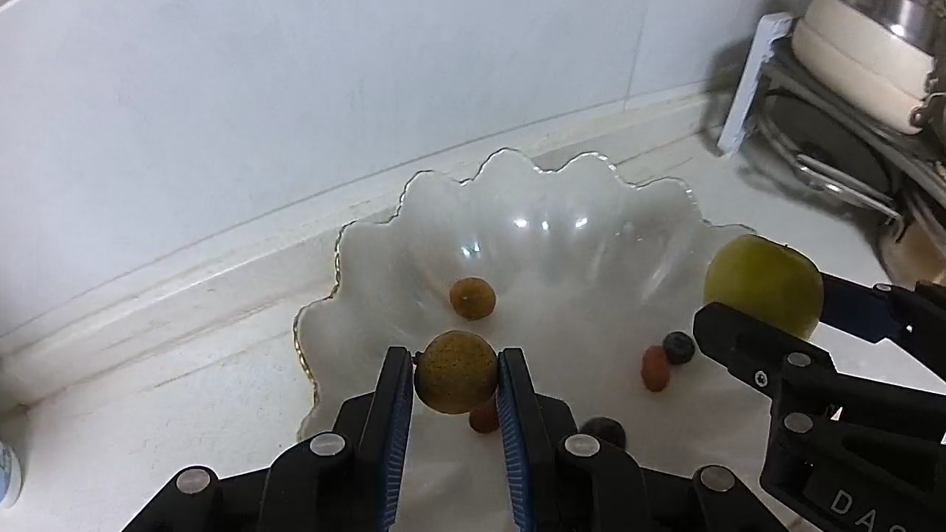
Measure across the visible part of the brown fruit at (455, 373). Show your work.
Actual size ≈ 2.2 cm
Opposite edges: (455, 330), (455, 414)
Apparent size = 414 − 330 = 84 px
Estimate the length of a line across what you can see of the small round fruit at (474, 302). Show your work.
Actual size ≈ 2.8 cm
Opposite edges: (462, 278), (482, 318)
Apparent size = √((482 − 462)² + (318 − 278)²) = 45 px
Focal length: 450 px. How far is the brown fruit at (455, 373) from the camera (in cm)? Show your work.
Distance = focal length × actual size / apparent size = 450 × 2.2 / 84 = 11.8 cm
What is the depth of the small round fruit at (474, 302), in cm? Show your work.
Distance = focal length × actual size / apparent size = 450 × 2.8 / 45 = 28.0 cm
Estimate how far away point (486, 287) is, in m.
0.272
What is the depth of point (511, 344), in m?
0.267
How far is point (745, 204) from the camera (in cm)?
37.4
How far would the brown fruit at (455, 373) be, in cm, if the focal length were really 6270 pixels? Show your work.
Distance = focal length × actual size / apparent size = 6270 × 2.2 / 84 = 164.2 cm
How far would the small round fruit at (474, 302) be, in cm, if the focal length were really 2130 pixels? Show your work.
Distance = focal length × actual size / apparent size = 2130 × 2.8 / 45 = 132.5 cm
